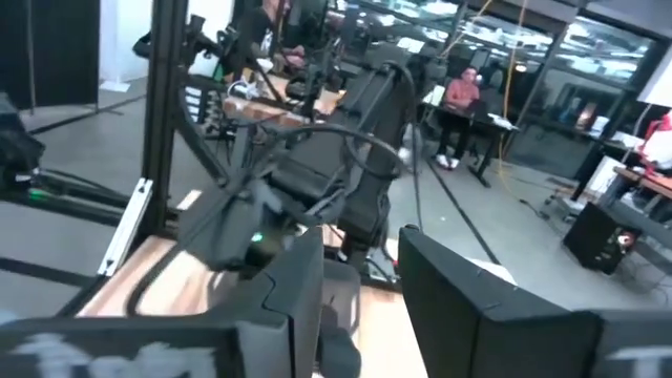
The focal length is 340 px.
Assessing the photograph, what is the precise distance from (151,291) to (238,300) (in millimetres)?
505

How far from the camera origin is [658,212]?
9.431 feet

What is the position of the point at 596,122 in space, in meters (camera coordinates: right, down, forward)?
(3.280, -0.788, 4.224)

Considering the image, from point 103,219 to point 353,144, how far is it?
477mm

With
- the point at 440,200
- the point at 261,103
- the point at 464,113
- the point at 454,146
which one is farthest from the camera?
the point at 454,146

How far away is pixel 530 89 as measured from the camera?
439.3 cm

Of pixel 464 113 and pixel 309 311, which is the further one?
pixel 464 113

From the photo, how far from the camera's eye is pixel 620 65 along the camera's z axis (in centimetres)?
425.7

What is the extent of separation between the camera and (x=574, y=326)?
0.131ft

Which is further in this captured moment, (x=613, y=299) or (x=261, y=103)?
(x=613, y=299)

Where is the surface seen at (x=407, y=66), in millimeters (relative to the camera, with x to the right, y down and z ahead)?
(89, -143, 412)

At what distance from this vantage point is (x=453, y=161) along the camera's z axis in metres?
4.337

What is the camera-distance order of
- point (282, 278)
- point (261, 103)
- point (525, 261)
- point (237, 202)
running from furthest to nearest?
point (525, 261) > point (261, 103) > point (237, 202) > point (282, 278)

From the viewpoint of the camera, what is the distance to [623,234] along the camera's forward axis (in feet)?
9.193

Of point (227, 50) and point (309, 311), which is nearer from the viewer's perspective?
point (309, 311)

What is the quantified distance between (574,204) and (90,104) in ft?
16.885

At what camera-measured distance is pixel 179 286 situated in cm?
50.6

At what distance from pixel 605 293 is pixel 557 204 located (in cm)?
164.2

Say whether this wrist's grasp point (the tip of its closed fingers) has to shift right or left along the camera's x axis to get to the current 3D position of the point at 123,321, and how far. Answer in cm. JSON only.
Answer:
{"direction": "left", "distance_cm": 3.2}

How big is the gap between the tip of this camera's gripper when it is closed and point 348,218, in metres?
0.458

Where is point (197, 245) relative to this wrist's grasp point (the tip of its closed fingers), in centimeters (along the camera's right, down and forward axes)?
(-11.3, 2.6, 14.6)

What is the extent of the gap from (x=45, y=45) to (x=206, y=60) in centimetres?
194.6

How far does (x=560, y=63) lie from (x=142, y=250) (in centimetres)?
519.2

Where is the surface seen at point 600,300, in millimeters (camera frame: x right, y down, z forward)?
(1981, 860, 2520)

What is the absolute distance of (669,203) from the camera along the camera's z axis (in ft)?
9.246

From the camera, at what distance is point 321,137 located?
1.187ft

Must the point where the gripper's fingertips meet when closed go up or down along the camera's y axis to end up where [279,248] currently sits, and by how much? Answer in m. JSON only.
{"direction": "down", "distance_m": 0.035}
